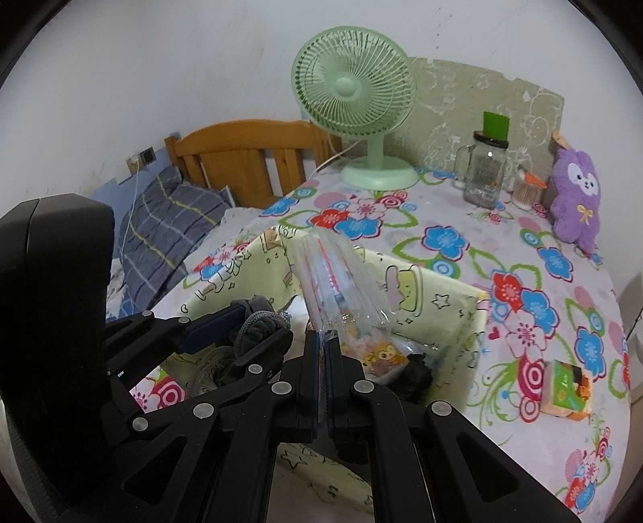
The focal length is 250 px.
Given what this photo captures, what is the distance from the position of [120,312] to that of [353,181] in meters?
0.907

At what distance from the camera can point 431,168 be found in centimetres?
52.9

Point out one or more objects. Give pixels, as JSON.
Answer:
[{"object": "clear plastic bag", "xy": [341, 282]}]

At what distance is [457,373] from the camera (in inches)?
4.77

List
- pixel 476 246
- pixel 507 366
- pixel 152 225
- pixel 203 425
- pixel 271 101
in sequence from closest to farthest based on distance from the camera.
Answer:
pixel 203 425 → pixel 507 366 → pixel 476 246 → pixel 271 101 → pixel 152 225

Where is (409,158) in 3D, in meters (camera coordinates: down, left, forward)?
(-0.297, -0.226, 0.546)

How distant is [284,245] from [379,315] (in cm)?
13.1

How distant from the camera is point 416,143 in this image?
0.509m

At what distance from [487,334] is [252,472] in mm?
265

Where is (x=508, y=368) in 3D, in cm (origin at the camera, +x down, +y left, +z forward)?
(9.5, -19.4, 18.6)

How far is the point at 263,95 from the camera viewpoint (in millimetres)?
607

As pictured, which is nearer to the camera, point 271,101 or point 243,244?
point 243,244

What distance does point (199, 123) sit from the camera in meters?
0.815

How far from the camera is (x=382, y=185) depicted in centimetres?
45.6

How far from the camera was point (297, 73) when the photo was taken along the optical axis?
324mm

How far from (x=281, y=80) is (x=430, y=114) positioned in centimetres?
42.7

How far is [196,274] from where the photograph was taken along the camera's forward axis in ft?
1.123

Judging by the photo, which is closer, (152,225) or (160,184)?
(152,225)
